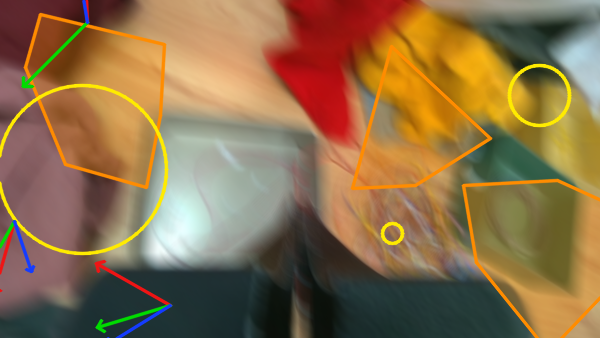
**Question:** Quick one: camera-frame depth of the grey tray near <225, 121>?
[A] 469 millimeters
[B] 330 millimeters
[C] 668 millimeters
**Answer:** B

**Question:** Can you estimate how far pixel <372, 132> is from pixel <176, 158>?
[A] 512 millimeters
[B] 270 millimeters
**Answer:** B

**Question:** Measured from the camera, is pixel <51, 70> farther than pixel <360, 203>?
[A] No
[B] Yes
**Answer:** A

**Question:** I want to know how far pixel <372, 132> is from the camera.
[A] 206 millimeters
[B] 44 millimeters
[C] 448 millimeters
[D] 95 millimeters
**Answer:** C

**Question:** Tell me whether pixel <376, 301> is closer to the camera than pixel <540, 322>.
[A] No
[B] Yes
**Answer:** B

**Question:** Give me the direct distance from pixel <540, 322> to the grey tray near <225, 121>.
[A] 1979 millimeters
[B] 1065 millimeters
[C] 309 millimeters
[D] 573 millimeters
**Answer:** D

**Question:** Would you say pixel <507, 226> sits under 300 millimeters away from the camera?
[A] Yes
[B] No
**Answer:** B

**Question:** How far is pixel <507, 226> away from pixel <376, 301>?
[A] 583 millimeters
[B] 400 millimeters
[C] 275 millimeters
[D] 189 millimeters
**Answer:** A

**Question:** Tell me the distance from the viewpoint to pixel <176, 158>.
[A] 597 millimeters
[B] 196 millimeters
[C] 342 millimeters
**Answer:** C

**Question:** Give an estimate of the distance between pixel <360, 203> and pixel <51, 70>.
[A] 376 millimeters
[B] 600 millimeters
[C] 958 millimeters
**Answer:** A

